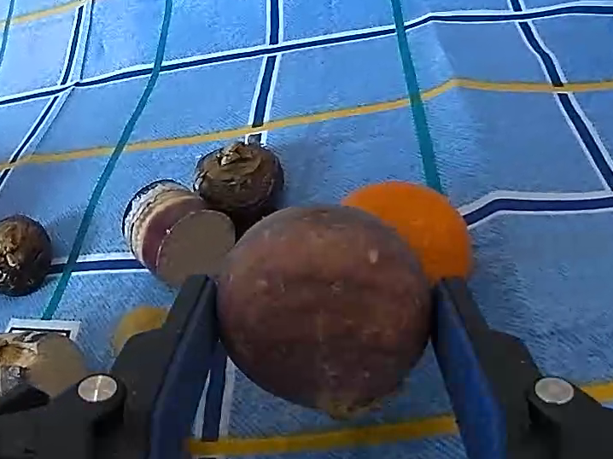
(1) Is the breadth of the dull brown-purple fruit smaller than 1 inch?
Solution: No
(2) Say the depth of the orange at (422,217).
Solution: ~6.1 inches
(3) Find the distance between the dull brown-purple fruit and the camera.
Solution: ~3.9 inches
